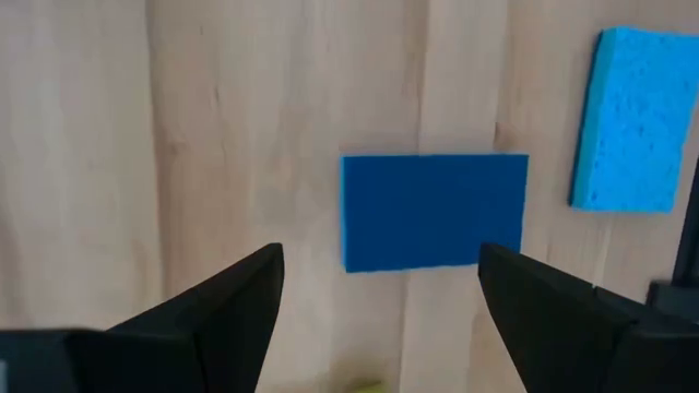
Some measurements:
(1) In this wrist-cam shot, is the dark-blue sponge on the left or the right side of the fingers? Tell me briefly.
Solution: Confirmed: right.
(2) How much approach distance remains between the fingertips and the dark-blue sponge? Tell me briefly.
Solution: Approx. 8.8 centimetres.
